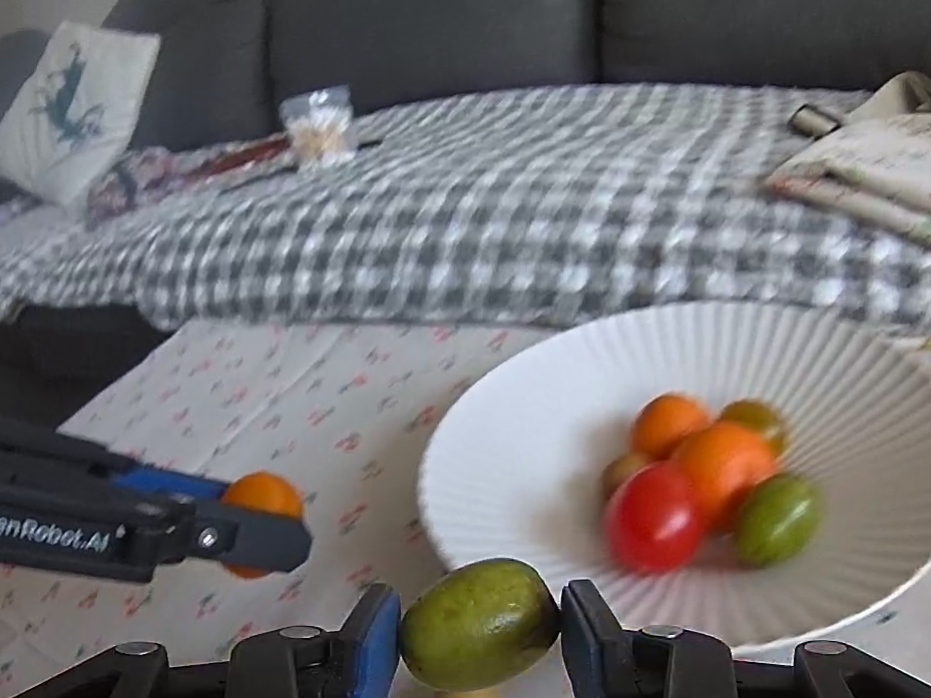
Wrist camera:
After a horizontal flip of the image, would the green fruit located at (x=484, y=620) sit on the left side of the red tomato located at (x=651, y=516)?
No
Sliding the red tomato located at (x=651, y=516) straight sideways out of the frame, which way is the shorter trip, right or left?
Right
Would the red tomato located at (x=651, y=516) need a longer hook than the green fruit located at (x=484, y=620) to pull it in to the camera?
Yes
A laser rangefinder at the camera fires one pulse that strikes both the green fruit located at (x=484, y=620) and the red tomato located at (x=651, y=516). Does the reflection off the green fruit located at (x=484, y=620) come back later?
No
